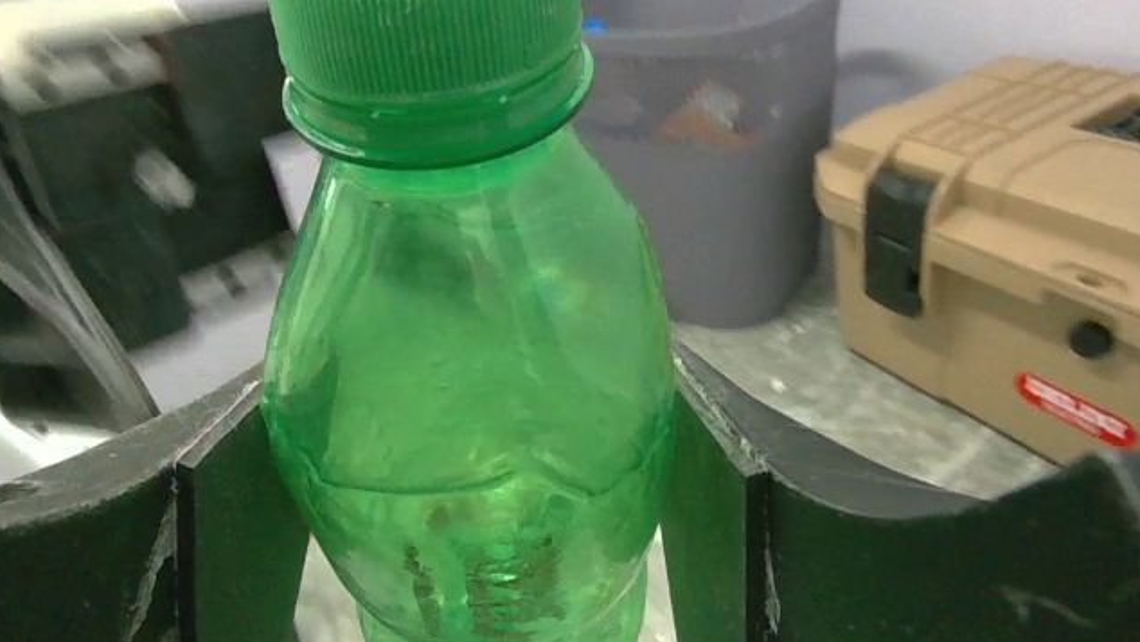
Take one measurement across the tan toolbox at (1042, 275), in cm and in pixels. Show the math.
Real span ≈ 30.4 cm
Opposite edges: (1042, 62), (1042, 454)
Span in pixels = 454 − 62 = 392 px
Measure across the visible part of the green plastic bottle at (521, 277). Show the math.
Real span ≈ 5.3 cm
Opposite edges: (285, 279), (658, 276)
Span in pixels = √((658 − 285)² + (279 − 276)²) = 373 px
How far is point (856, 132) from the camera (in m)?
0.592
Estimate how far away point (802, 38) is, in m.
0.630
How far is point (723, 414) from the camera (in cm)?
10.3
